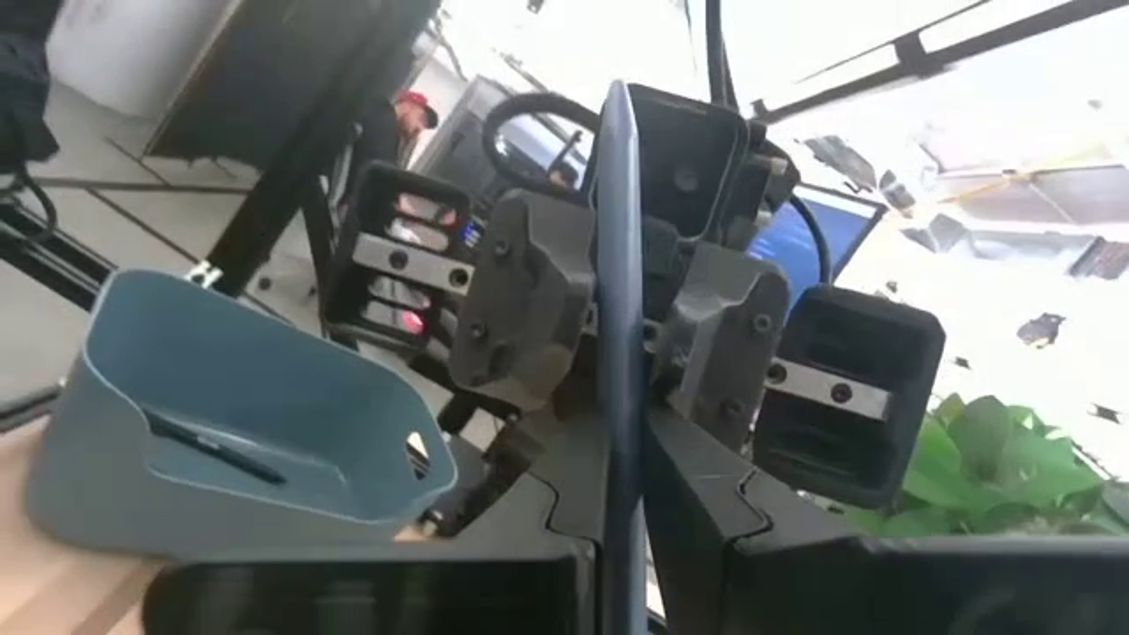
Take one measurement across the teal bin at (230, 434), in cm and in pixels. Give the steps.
Actual size ≈ 23.4 cm
Edges: (65, 386), (404, 523)
Apparent size = √((404 − 65)² + (523 − 386)²) = 366 px
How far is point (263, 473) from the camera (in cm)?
50.3
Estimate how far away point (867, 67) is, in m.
2.356
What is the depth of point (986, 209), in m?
4.011
